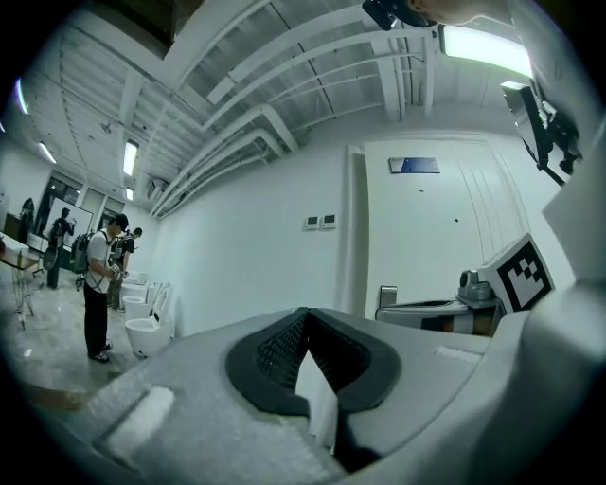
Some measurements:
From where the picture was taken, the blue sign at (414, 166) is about 24 inches away.
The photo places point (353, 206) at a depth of 30 inches.
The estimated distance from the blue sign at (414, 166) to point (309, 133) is 39 inches.
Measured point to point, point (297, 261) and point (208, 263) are 42 inches apart.
